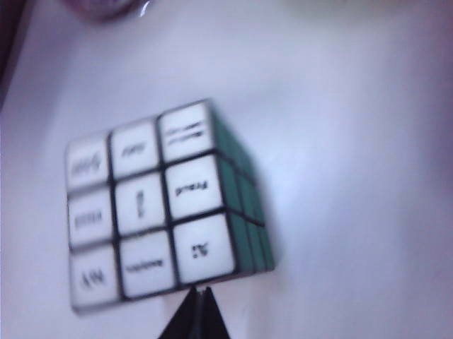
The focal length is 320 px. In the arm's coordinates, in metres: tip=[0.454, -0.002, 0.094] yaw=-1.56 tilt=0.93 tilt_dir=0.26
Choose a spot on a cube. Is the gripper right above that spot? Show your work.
Cube: at (166, 205)
Going straight down, the gripper lands at: (249, 290)
Gap right in the picture ≈ -0.012 m
Gap up in the picture ≈ 0.026 m
Picture right, in the arm's axes = (cos(yaw), sin(yaw)) = (cos(-1.56), sin(-1.56)) = (0.011, -1.000)
Picture up, in the arm's axes = (-sin(yaw), cos(yaw)) = (1.000, 0.011)
Move = gap right × picture right + gap up × picture up = -0.012 × (0.011, -1.000) + 0.026 × (1.000, 0.011) = (0.026, 0.012) m
New position = tip + move = (0.454, -0.002) + (0.026, 0.012) = (0.480, 0.010) m
Length of the move = √(0.026² + 0.012²) = 0.029 m
Lined up (within 0.02 m)? 0.029 ≥ 0.02, so no
